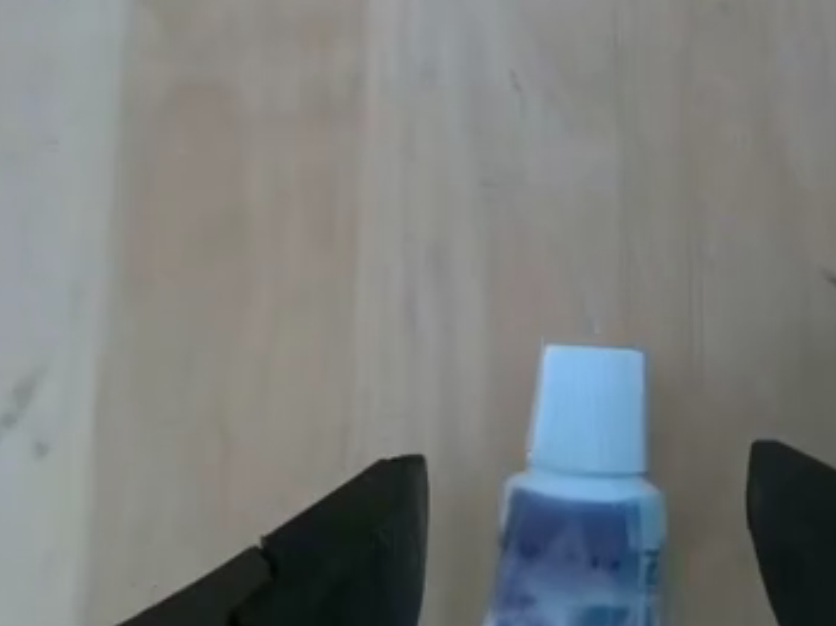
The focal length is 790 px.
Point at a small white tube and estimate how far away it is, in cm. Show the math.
Pixel: (581, 545)
Edges: (498, 553), (660, 553)
Span in pixels = 660 - 498 = 162 px
True span ≈ 2.3 cm
Distance = focal length × true span / span in pixels = 790 × 2.3 / 162 = 11.2 cm
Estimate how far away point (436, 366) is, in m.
0.133
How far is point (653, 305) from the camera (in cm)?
13.0
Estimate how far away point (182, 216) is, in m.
0.142
